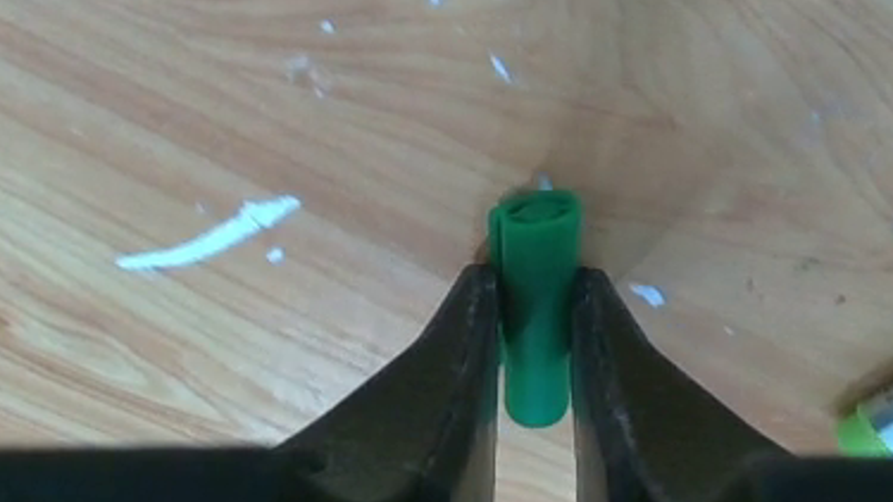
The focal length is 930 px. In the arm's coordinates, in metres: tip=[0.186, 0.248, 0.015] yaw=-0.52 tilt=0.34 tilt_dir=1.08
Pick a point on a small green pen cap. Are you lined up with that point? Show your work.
Small green pen cap: at (534, 229)
Going straight down, the gripper lands at: (506, 277)
Offset right in the picture: about 0.004 m
Offset up in the picture: about 0.016 m
Picture right, in the arm's axes = (cos(yaw), sin(yaw)) = (cos(-0.52), sin(-0.52)) = (0.868, -0.497)
Picture up, in the arm's axes = (-sin(yaw), cos(yaw)) = (0.497, 0.868)
Move = offset right * picture right + offset up * picture up = 0.004 * (0.868, -0.497) + 0.016 * (0.497, 0.868) = (0.011, 0.012) m
Goal = tip + move = (0.186, 0.248) + (0.011, 0.012) = (0.197, 0.260) m
Length of the move = sqrt(0.011^2 + 0.012^2) = 0.016 m
Lined up (within 0.02 m)? 0.016 < 0.02, so yes
